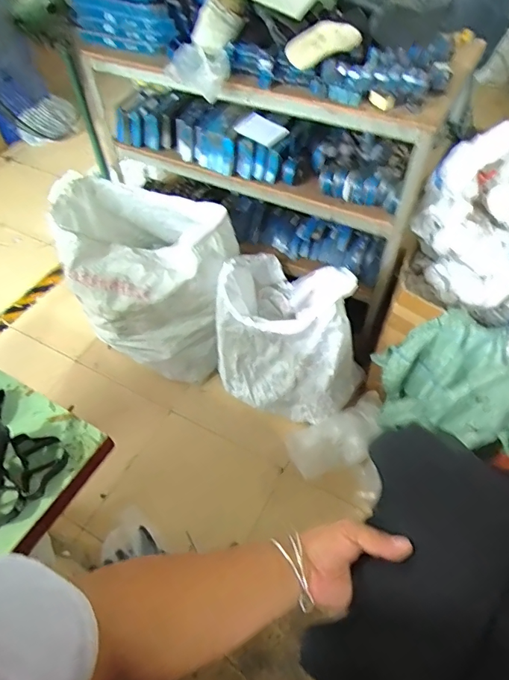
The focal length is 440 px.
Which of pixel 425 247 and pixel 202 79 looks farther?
pixel 425 247

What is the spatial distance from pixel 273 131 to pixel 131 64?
0.496 m

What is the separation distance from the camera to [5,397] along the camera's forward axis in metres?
0.889

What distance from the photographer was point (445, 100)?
1071 mm

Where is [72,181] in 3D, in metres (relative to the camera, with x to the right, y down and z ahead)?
(-0.596, -0.515, 1.440)

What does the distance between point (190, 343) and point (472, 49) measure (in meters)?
1.285

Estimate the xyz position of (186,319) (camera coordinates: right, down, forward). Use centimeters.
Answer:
(-25.1, -7.5, 161.8)

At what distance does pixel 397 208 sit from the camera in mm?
1244

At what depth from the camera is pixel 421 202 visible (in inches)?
52.05

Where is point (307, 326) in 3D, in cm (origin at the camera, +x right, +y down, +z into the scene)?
(16.1, -4.2, 133.0)

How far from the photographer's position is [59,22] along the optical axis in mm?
1214

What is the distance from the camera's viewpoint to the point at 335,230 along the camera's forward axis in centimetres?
155.6

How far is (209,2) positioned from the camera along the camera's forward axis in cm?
118.6

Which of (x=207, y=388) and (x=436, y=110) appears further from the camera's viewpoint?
(x=207, y=388)

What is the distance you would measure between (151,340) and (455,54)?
1.318 meters

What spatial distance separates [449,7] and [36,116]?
1.718 meters

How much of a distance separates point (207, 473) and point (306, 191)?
1037mm

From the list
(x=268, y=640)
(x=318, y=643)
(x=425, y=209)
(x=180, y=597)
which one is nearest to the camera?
(x=180, y=597)

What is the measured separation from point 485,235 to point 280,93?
68.2 cm

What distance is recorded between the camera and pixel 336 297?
1226mm

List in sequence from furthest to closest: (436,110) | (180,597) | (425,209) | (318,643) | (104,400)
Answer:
(104,400) > (425,209) > (436,110) > (318,643) > (180,597)

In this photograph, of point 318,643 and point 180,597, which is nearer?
point 180,597

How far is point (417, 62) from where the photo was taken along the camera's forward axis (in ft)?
3.670
